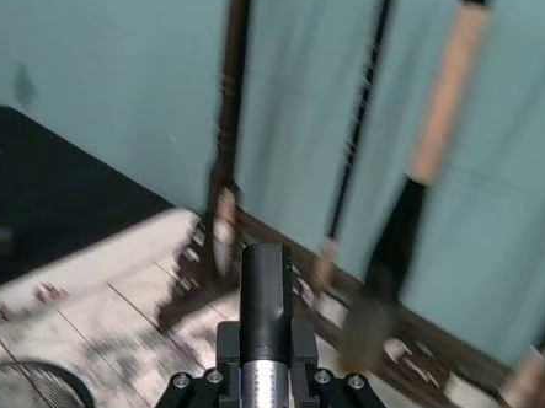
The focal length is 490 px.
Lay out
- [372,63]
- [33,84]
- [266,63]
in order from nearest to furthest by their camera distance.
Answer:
[372,63] → [266,63] → [33,84]

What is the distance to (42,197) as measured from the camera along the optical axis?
21.04 inches

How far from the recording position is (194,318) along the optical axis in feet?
1.343

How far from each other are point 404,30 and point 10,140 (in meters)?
0.548

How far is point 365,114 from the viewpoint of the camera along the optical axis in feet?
0.837

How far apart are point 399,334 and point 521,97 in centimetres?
17.0

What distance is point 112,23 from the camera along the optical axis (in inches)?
20.84

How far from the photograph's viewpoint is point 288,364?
15.8 cm

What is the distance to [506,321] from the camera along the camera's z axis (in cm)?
37.5

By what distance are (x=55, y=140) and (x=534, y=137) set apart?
583mm

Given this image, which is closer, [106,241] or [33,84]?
[106,241]

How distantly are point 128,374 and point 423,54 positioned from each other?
313 millimetres

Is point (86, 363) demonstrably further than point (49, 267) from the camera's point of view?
No

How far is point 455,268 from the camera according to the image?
386mm

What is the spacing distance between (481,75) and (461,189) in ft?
0.273

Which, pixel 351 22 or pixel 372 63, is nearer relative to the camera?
pixel 372 63

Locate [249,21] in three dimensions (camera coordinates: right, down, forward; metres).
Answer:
(-0.014, -0.106, 0.275)

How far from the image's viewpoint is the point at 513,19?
0.303m

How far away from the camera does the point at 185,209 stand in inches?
21.50

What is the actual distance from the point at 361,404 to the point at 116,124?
1.725ft

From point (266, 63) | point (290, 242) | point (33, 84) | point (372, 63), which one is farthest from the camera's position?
point (33, 84)

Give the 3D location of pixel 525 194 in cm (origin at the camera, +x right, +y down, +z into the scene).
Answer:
(17.0, -0.7, 33.6)

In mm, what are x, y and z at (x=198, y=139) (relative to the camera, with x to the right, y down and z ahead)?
(-79, -69, 509)
